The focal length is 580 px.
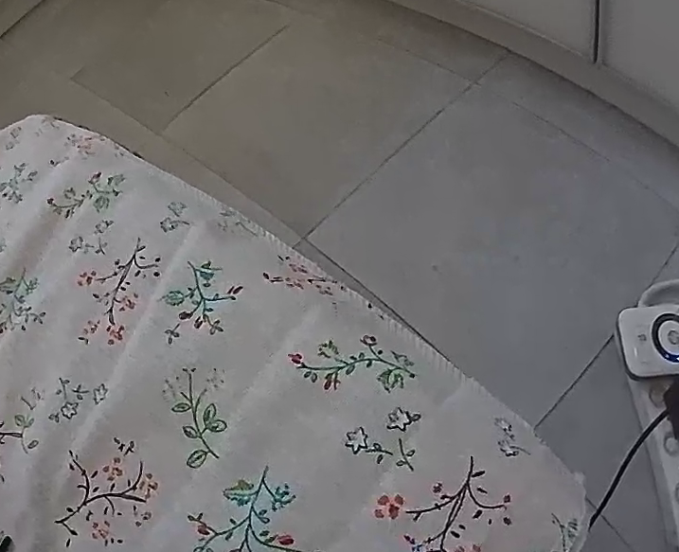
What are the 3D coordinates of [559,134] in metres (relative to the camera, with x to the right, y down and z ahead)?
(0.254, -0.166, 0.618)

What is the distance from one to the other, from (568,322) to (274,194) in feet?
1.123

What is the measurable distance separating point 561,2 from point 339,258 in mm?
364

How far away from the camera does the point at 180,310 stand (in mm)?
274

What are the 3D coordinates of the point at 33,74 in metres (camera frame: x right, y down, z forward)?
(-0.547, -0.417, 0.969)

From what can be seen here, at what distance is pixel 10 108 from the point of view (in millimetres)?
927

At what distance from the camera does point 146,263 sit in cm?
29.5

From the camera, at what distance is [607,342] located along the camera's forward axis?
1.620ft

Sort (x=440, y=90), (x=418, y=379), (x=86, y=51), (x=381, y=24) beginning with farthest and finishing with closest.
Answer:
(x=86, y=51) → (x=381, y=24) → (x=440, y=90) → (x=418, y=379)

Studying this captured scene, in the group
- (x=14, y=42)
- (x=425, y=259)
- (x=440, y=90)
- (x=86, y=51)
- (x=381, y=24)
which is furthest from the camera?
(x=14, y=42)

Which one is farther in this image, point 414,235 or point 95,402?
point 414,235

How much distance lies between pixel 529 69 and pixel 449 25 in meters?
0.135

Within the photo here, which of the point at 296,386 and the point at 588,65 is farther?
the point at 588,65

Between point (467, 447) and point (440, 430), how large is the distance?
1.3 centimetres

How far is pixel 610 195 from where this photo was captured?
56.8 centimetres

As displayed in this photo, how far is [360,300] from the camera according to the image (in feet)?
0.932

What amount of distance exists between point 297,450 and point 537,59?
0.613 m

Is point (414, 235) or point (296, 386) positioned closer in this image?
point (296, 386)

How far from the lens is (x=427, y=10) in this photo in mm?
744

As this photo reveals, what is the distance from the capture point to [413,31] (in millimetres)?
753

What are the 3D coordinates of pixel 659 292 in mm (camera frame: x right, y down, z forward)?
(308, -3, 498)

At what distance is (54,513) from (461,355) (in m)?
0.374

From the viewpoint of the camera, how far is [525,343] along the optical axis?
1.675ft
